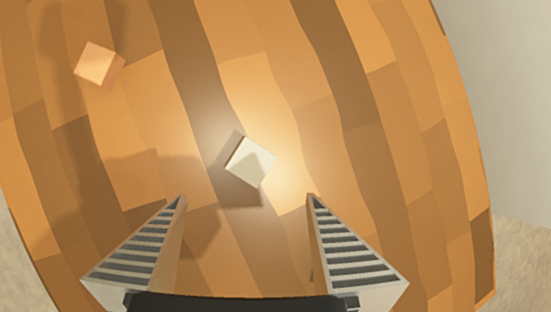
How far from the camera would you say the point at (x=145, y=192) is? 26.5 cm
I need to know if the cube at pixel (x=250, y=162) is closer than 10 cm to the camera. no
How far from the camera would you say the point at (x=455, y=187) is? 33.0 cm
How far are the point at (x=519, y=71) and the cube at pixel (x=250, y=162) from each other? 51.9 cm
